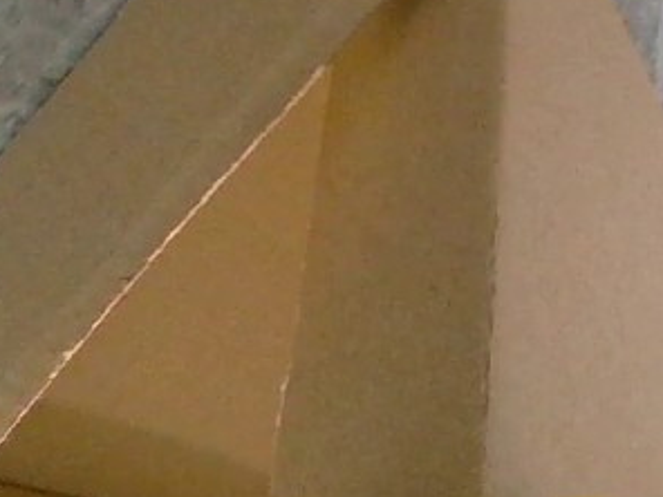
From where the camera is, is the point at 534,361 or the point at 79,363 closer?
the point at 534,361

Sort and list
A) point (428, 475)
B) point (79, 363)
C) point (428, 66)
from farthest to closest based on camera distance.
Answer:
point (79, 363)
point (428, 66)
point (428, 475)

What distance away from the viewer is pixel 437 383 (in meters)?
0.10

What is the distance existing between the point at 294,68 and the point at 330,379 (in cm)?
4.1

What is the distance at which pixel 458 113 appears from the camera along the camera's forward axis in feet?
0.35

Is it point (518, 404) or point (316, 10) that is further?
point (316, 10)

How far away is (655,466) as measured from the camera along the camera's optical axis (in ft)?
0.45

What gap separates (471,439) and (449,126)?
39 mm

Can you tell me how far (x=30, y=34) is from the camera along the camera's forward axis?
0.14 metres

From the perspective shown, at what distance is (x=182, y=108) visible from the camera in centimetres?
12.5

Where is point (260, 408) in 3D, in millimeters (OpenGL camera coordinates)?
(-16, -39, -217)

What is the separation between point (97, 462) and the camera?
19.8cm

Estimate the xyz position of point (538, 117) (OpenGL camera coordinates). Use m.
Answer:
(0.027, 0.017, -0.113)

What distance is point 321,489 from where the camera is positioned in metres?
0.10

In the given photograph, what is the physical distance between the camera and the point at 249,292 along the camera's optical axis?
0.20m

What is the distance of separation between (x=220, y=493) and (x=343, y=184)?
12.8 cm

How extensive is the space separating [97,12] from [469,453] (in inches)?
3.91

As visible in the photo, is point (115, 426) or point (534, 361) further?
point (115, 426)

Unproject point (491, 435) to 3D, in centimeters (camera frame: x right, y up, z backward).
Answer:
(1.6, -1.9, -8.9)

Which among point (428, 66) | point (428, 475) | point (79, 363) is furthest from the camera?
point (79, 363)

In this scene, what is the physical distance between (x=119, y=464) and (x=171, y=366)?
26 millimetres

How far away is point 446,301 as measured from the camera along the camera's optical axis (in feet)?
0.32

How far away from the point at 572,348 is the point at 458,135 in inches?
1.25
